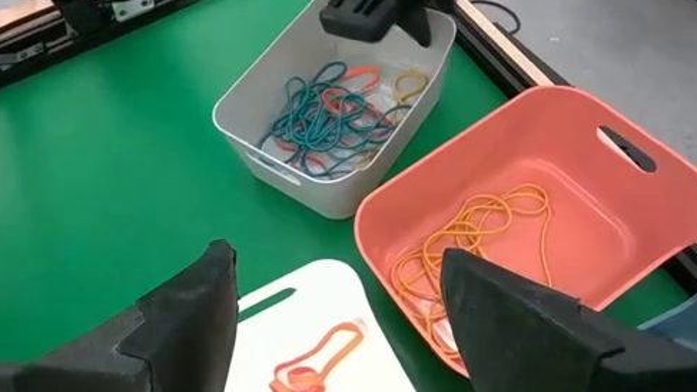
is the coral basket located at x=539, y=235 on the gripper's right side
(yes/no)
Yes.
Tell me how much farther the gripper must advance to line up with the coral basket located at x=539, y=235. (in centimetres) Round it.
23 cm in the pointing direction.
